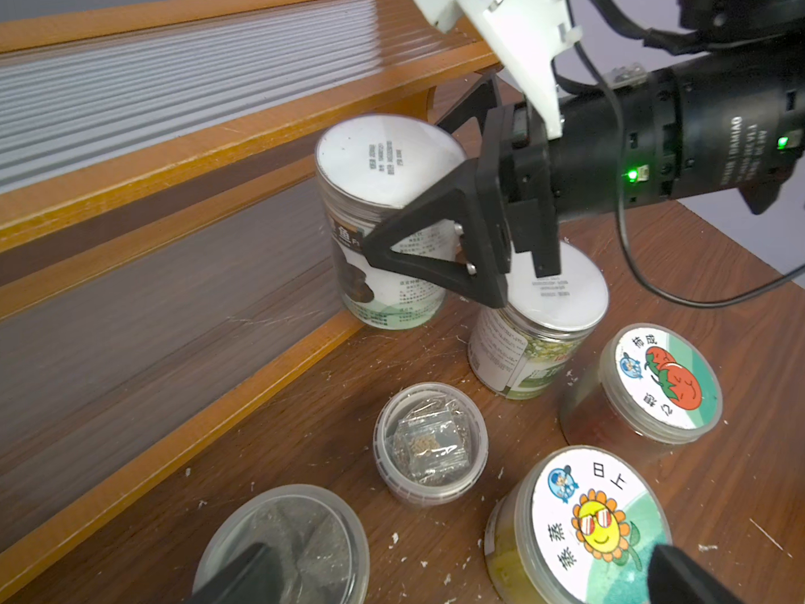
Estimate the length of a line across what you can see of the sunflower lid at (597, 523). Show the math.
Real size ≈ 7.3 cm
Edges: (572, 596), (620, 460)
Apparent size = √((620 - 572)² + (596 - 460)²) = 144 px
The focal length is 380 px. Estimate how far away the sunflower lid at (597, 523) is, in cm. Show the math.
Distance = focal length × real size / apparent size = 380 × 7.3 / 144 = 19.3 cm
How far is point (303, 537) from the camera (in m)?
0.195
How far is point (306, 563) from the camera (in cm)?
18.9
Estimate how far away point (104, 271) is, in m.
0.309
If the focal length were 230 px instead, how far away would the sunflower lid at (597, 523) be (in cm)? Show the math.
Distance = focal length × real size / apparent size = 230 × 7.3 / 144 = 11.7 cm
